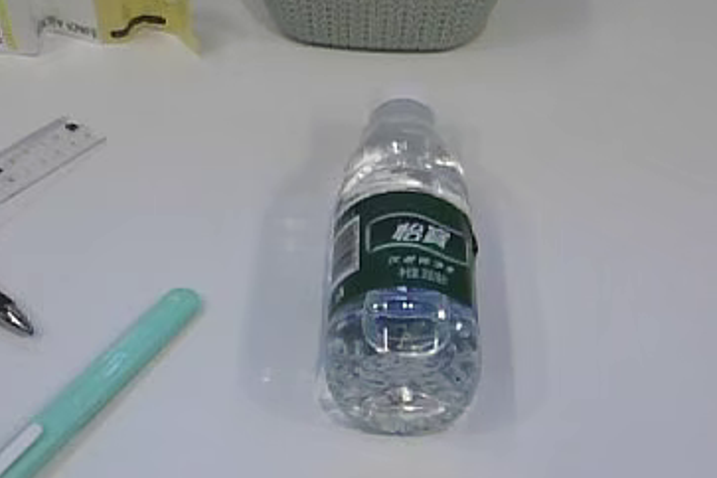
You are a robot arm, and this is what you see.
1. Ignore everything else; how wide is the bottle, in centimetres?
5.9 cm
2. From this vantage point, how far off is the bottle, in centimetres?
36.7 cm
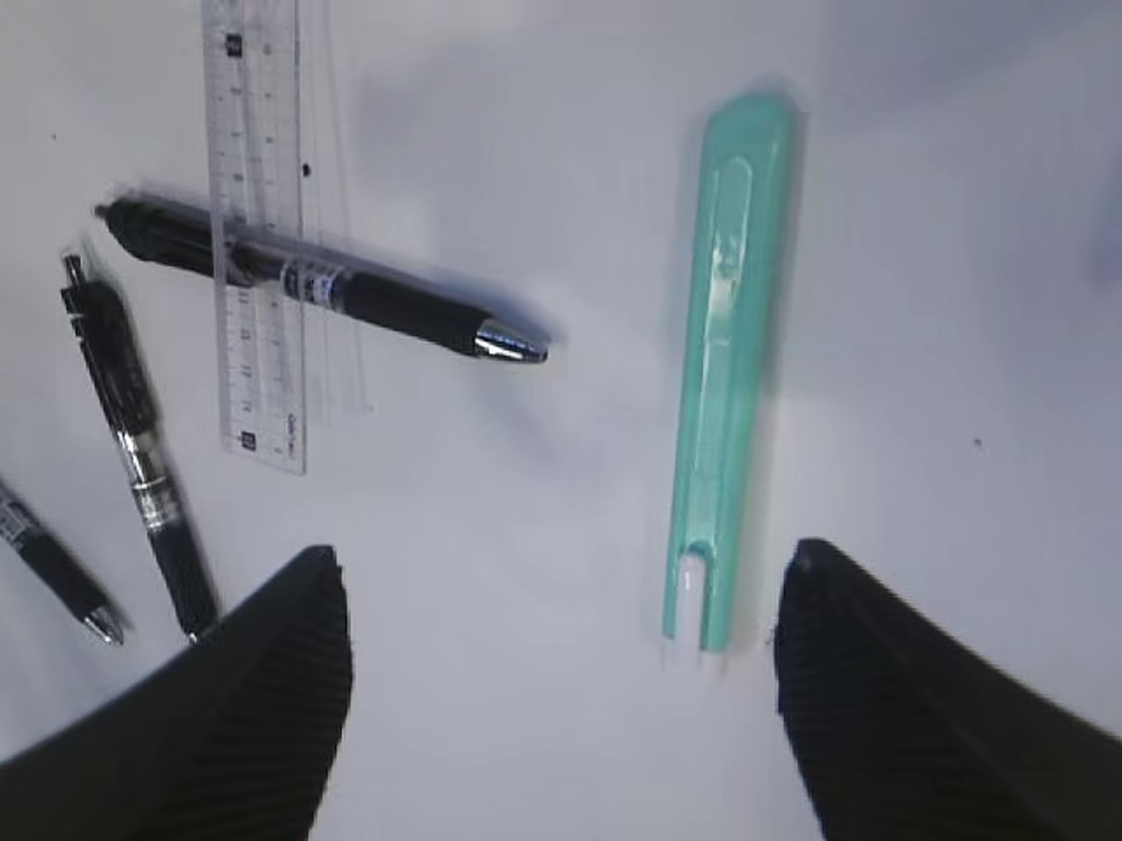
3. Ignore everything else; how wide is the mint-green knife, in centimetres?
1.8 cm
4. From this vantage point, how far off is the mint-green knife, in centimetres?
17.3 cm
